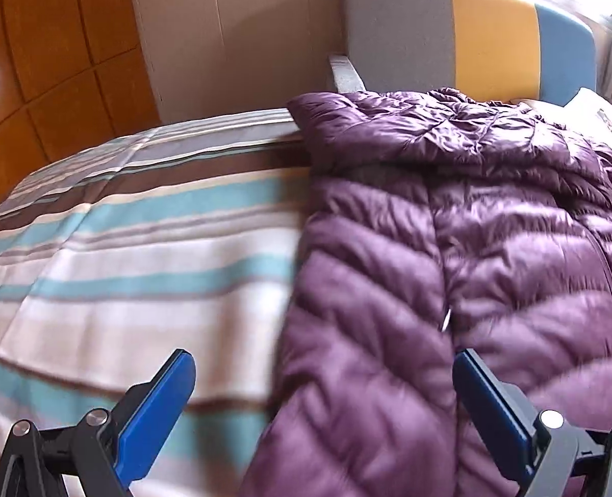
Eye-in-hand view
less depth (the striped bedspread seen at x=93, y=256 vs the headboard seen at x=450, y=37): striped bedspread
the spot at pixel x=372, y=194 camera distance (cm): 20.9
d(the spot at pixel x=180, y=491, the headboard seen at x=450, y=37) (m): 1.205
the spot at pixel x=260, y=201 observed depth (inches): 10.2
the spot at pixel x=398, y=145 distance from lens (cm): 21.5
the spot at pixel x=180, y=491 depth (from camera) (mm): 109
